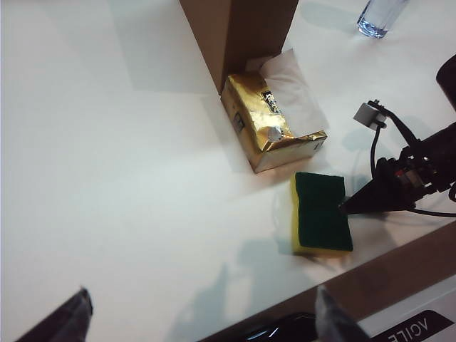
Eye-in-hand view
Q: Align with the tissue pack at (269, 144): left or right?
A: right
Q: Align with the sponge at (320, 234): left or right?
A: right
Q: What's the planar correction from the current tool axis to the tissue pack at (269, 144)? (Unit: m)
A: right 0.052 m, then down 0.092 m
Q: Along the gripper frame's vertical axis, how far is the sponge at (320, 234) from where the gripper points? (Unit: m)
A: down 0.184 m
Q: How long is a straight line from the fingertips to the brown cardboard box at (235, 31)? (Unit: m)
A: 0.379 m
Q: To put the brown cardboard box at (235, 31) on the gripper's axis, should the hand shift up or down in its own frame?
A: up
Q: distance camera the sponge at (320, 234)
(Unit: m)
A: 0.402 m
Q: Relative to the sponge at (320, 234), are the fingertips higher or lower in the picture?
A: lower
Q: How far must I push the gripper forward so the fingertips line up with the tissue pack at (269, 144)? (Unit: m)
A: 0.320 m
